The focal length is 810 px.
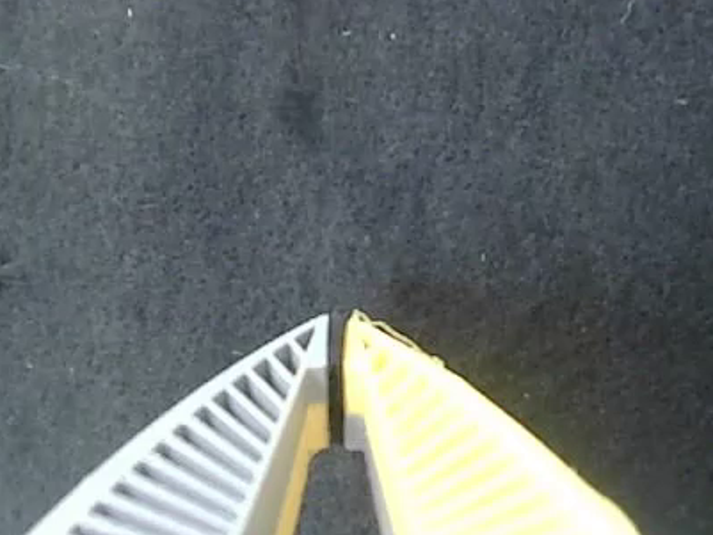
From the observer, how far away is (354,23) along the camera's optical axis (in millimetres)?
152

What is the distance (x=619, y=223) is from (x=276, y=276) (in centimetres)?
6.4

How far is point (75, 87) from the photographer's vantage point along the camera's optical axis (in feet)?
0.528

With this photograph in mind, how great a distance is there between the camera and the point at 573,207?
0.478 ft

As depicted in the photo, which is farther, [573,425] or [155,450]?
[573,425]

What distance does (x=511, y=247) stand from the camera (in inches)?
5.82

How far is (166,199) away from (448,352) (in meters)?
0.062

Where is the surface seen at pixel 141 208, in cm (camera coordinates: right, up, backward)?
(-4.2, 1.2, -15.9)

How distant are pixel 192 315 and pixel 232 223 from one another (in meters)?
0.019

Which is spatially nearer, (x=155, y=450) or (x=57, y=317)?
(x=155, y=450)

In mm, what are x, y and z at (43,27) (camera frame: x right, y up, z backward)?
(-63, 48, -162)

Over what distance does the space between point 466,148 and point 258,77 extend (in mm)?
43

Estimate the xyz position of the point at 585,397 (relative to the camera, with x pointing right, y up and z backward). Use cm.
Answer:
(4.1, -2.3, -14.6)

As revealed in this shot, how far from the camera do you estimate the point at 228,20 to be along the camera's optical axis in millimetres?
156

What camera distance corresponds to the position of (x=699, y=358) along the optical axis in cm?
14.3

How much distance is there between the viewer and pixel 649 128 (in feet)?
0.470

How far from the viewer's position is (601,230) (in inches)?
5.71

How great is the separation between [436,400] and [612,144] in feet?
0.210

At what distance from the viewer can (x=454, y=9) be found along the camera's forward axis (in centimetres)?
14.9

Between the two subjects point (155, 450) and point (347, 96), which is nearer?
point (155, 450)

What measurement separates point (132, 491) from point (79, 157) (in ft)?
0.285
